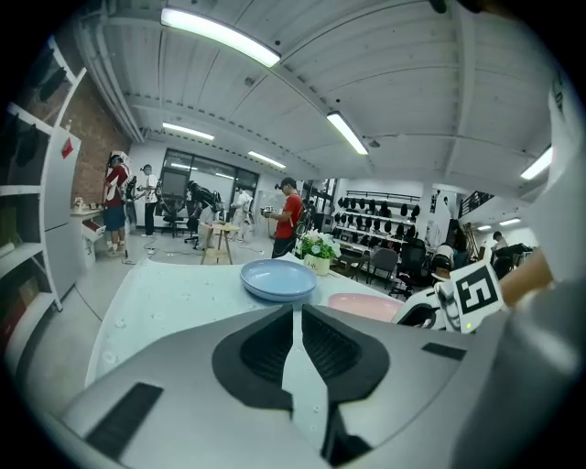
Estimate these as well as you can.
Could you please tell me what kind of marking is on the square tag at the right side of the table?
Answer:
A black-and-white block pattern
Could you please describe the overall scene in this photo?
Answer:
This is a wide fisheye view of a busy indoor workspace, with a gripper in the foreground over a table holding plates and a potted plant. Several people are standing or working in the background, among chairs and shelves. Long ceiling lights run overhead.
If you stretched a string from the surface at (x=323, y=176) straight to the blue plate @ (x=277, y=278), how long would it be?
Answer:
Roughly 16.3 ft
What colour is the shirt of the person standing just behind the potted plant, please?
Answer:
Red
